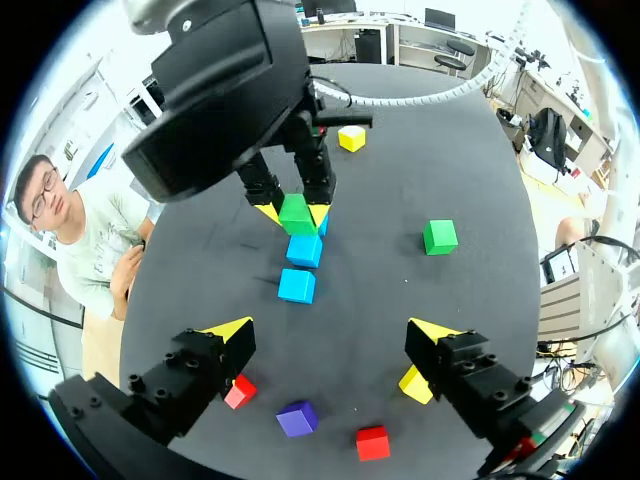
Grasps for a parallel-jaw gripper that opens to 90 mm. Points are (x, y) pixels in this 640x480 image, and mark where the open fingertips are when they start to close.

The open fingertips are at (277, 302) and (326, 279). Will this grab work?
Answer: Yes

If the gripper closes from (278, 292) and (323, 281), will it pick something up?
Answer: Yes

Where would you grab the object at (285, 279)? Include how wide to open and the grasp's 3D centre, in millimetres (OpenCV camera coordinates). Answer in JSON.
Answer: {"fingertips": [[274, 271], [326, 312]], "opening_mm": 77, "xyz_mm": [-34, 52, 226]}

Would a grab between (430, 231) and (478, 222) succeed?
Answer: No

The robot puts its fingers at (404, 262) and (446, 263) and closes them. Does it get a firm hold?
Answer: No

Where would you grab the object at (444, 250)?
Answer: [[422, 270], [448, 215]]

